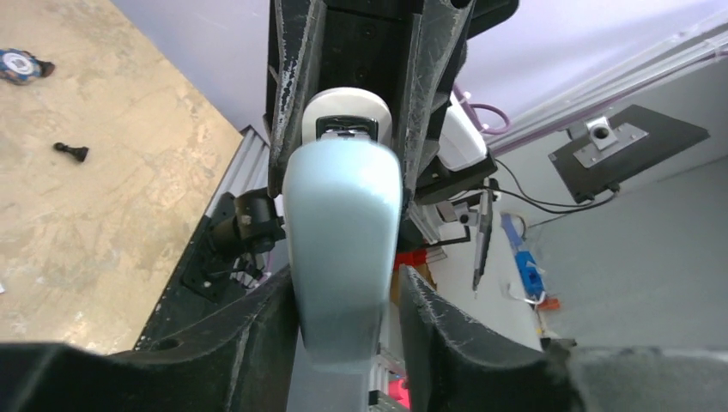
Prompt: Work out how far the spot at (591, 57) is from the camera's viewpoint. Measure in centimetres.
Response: The camera is 71.8 centimetres from the spot at (591, 57).

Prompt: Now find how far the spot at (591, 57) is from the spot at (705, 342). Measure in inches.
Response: approx 92.4 inches

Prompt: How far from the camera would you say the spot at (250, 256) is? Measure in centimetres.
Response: 65.2 centimetres or so.

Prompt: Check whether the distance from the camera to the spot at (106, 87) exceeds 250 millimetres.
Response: yes

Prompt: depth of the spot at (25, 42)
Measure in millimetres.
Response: 467 millimetres from the camera.

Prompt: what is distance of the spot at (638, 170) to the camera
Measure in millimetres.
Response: Depth: 610 millimetres.

